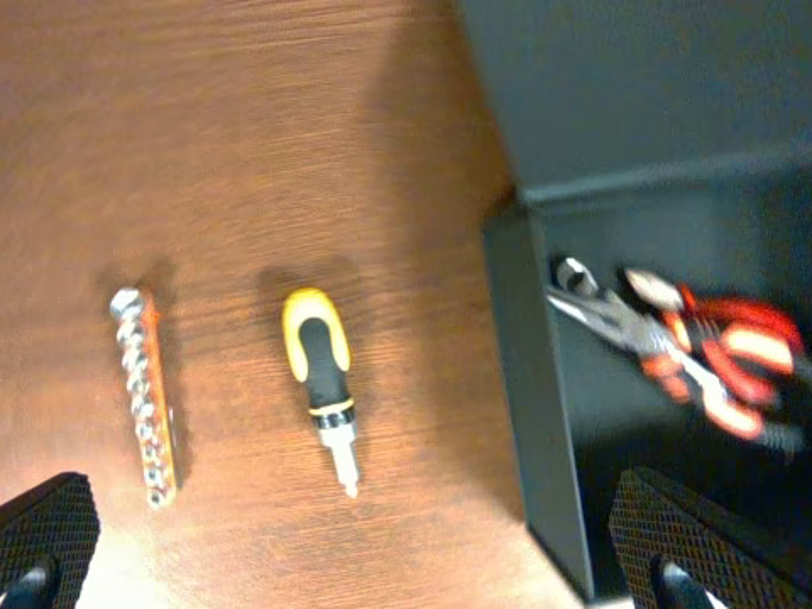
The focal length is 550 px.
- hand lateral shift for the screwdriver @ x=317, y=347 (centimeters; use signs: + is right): -2.1
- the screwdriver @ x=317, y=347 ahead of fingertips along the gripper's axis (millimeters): 178
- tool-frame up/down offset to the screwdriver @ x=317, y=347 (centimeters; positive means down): 7.4
